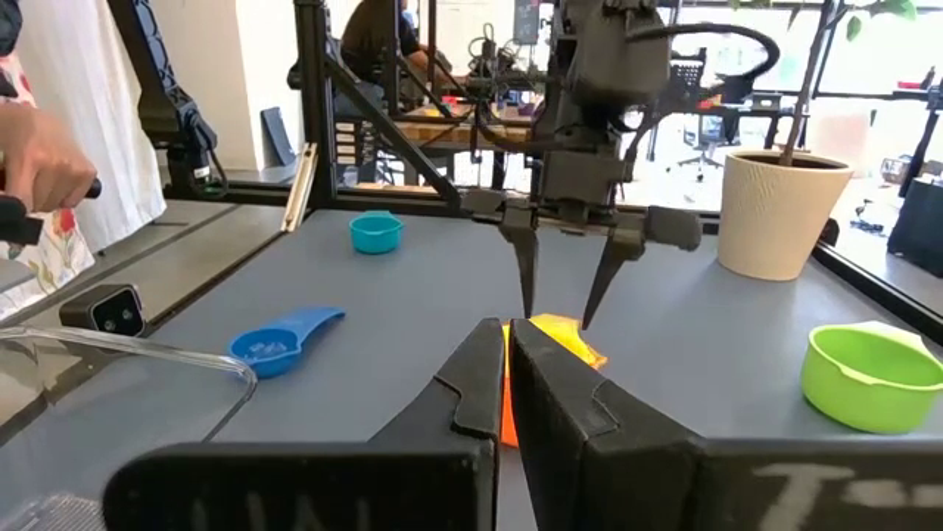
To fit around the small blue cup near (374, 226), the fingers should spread 6.3 cm.
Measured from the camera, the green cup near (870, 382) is 32.4 cm away.
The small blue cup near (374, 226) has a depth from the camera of 66.1 cm.
